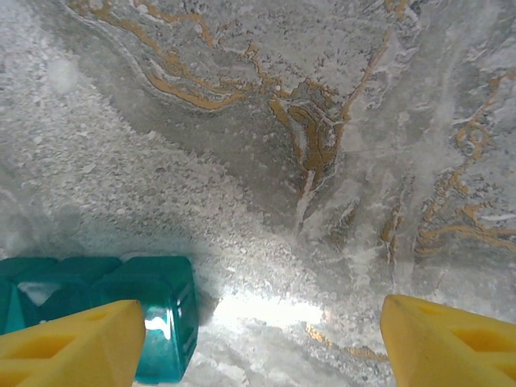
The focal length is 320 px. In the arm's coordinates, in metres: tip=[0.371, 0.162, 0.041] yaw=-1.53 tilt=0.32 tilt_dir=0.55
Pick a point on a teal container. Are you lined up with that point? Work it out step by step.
Teal container: at (158, 281)
Going straight down, the gripper lands at: (273, 275)
Error right in the image: about -0.035 m
Error up in the image: about 0.005 m
Image right, in the arm's axes = (cos(yaw), sin(yaw)) = (cos(-1.53), sin(-1.53)) = (0.041, -0.999)
Image up, in the arm's axes = (-sin(yaw), cos(yaw)) = (0.999, 0.041)
Move = error right * image right + error up * image up = -0.035 * (0.041, -0.999) + 0.005 * (0.999, 0.041) = (0.004, 0.035) m
Goal = tip + move = (0.371, 0.162) + (0.004, 0.035) = (0.375, 0.197) m
Distance to move = sqrt(0.004^2 + 0.035^2) = 0.035 m
Lined up (within 0.02 m)? 0.035 >= 0.02, so no
